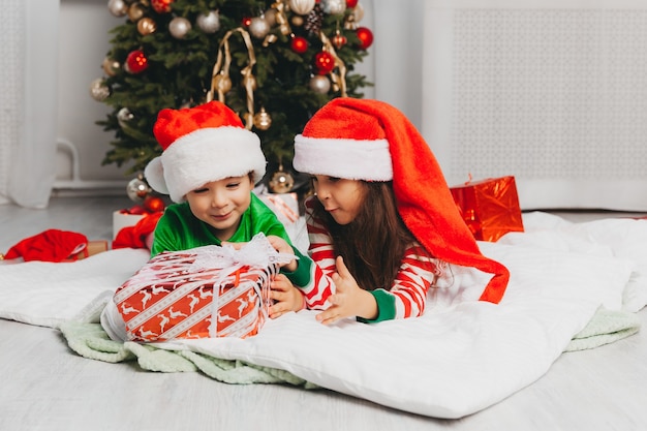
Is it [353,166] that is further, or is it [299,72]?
[299,72]

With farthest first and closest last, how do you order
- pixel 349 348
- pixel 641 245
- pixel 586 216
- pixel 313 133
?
1. pixel 586 216
2. pixel 641 245
3. pixel 313 133
4. pixel 349 348

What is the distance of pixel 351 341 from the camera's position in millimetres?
1307

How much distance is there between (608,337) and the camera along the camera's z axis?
1.51 m

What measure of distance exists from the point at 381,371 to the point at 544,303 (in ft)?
1.55

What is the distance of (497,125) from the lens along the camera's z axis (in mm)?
3328

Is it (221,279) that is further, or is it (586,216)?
(586,216)

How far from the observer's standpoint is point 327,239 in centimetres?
163

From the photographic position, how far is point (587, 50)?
3295 mm

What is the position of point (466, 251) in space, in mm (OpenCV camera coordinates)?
(265, 67, 1549)

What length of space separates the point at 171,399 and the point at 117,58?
72.9 inches

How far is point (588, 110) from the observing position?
3322mm

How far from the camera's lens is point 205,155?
152 centimetres

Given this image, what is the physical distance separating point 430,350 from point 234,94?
1.67m

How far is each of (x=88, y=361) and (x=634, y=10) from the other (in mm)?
2677

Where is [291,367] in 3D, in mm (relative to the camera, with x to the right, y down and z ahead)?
(-48, 229, 1264)

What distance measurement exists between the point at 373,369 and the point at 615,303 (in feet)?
2.25

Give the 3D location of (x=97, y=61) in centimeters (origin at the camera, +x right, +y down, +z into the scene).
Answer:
(-98, -67, 362)

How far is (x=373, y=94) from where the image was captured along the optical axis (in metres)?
3.53

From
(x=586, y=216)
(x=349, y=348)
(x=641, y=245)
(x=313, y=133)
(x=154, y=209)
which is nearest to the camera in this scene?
(x=349, y=348)

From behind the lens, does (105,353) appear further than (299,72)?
No

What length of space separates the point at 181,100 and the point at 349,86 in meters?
0.59

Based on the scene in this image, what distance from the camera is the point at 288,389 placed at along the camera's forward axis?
128 cm
